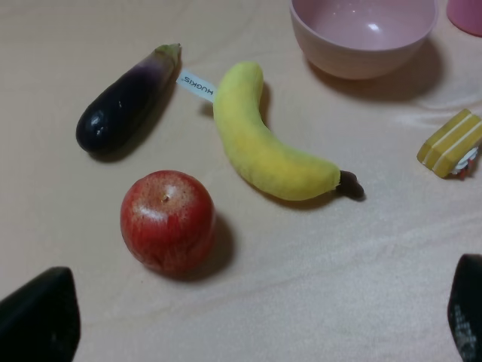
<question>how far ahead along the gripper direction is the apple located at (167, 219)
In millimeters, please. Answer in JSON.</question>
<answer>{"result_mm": 190}</answer>
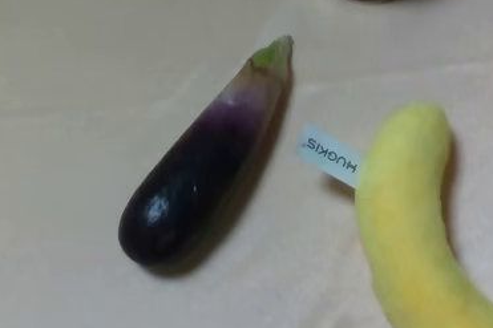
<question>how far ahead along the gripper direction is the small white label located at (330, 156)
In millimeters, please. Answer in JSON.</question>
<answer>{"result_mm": 272}</answer>
